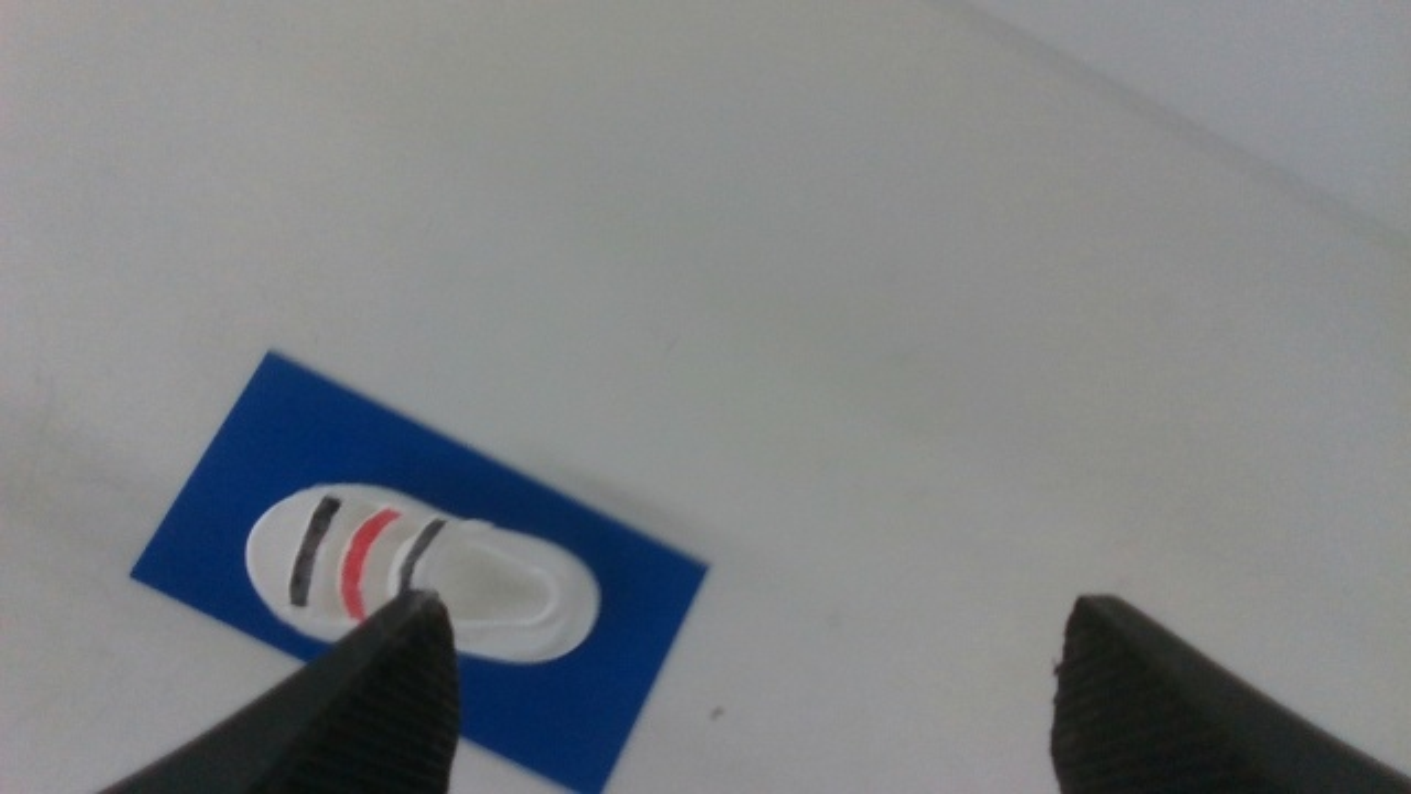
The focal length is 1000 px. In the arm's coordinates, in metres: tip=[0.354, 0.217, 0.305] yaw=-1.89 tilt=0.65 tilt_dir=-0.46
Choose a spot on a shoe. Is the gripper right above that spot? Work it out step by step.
Shoe: pixel (408, 570)
Where the gripper would land: (642, 686)
Gap right in the image ≈ -0.089 m
Gap up in the image ≈ 0.041 m
Image right, in the arm's axes = (cos(yaw), sin(yaw)) = (cos(-1.89), sin(-1.89)) = (-0.314, -0.949)
Image up, in the arm's axes = (-sin(yaw), cos(yaw)) = (0.949, -0.314)
Move = gap right * image right + gap up * image up = -0.089 * (-0.314, -0.949) + 0.041 * (0.949, -0.314) = (0.067, 0.072) m
Target = tip + move = (0.354, 0.217) + (0.067, 0.072) = (0.421, 0.289) m
Length of the move = sqrt(0.067^2 + 0.072^2) = 0.098 m
Lined up (within 0.02 m)? 0.098 >= 0.02, so no
